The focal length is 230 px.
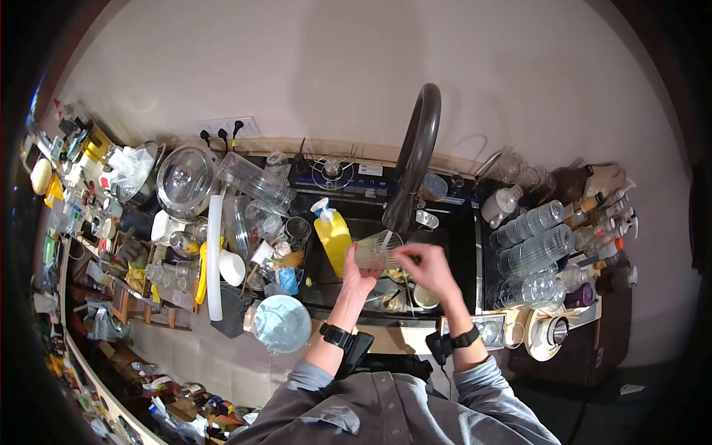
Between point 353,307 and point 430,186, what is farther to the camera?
point 430,186

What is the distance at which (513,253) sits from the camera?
0.488m

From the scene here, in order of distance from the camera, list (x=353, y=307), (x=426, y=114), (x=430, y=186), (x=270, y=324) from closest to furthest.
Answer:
(x=426, y=114), (x=353, y=307), (x=270, y=324), (x=430, y=186)

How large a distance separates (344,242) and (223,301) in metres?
0.364

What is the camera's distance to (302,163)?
60.1 centimetres

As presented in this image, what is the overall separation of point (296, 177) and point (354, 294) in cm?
36.4

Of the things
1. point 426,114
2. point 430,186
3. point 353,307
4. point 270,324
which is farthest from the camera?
point 430,186

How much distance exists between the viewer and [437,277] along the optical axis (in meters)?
0.380

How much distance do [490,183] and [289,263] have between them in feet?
2.176

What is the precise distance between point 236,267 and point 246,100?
16.74 inches

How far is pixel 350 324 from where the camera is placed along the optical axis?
400mm

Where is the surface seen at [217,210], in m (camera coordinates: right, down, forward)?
(-0.365, -0.015, 0.499)

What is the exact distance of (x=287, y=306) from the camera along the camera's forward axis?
0.491 m

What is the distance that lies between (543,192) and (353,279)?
677 mm

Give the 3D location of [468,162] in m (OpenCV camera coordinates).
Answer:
(0.342, -0.172, 0.653)

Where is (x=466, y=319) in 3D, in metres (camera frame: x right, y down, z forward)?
(0.191, 0.187, 0.353)

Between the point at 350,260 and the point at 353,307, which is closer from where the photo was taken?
the point at 353,307

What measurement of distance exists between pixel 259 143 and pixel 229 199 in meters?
0.220

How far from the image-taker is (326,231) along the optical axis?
0.596 metres

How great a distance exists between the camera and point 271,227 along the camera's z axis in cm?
60.1

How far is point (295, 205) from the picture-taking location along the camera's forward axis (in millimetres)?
650

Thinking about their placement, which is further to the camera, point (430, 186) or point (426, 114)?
point (430, 186)

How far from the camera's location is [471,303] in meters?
0.579
